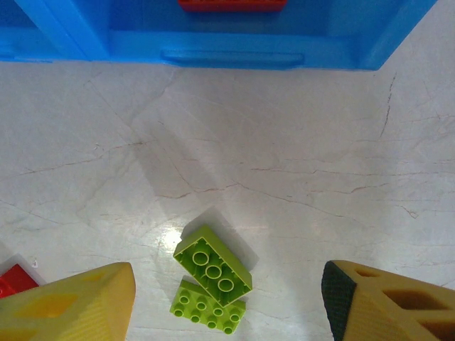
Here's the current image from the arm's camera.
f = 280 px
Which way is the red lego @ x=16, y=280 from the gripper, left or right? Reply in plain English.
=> Left, I think.
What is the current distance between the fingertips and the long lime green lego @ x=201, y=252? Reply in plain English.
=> 0.132 meters from the fingertips.
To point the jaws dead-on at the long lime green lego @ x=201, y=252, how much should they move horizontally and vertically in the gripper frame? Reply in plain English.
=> The in-plane displacement from the gripper axis to the long lime green lego @ x=201, y=252 amounts to 0.020 meters to the left and 0.082 meters down.
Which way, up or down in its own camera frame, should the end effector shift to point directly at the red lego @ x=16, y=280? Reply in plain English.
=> Go down to aim at the red lego @ x=16, y=280.
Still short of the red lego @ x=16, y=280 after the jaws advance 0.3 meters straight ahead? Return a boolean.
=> False
